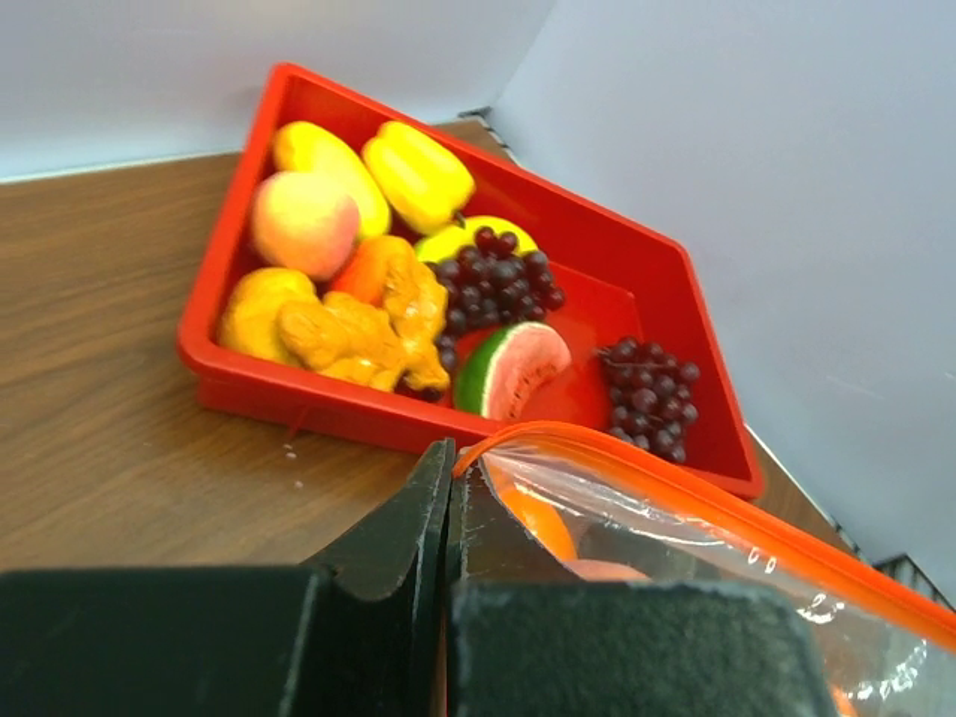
Width of the yellow pepper located at 423,179 please.

About 8.7cm

For the log: distance between the watermelon slice located at 523,354 and the yellow pepper located at 423,179?

About 16.0cm

Which one is closer to the lens, the yellow pepper located at 423,179 or the peach located at 306,217, in this image?

The peach

